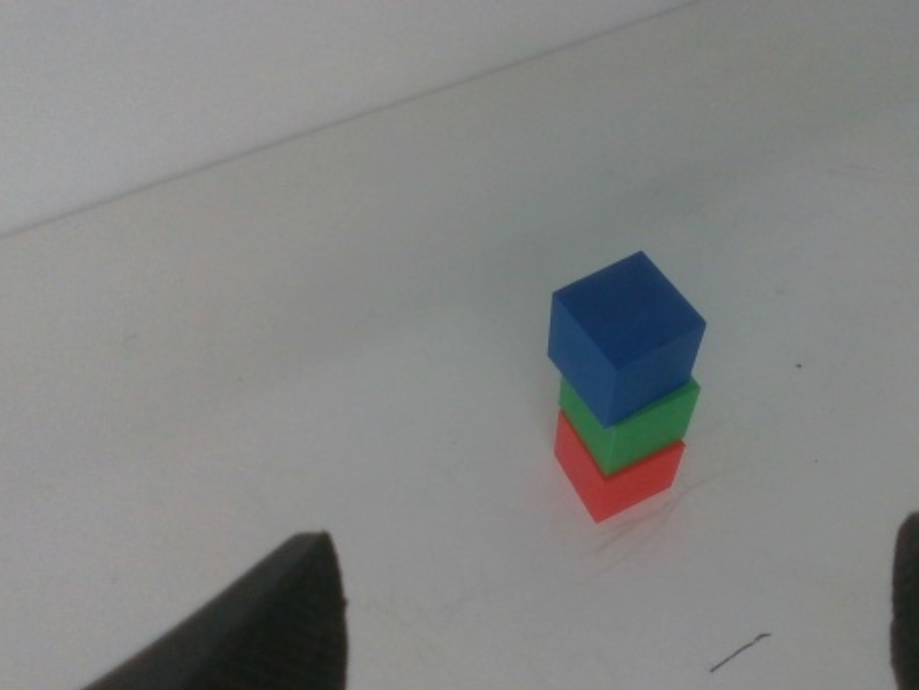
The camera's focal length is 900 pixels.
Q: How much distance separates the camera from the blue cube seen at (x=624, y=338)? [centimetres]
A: 40.0 centimeters.
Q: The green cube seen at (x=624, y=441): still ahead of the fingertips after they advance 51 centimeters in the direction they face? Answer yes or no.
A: no
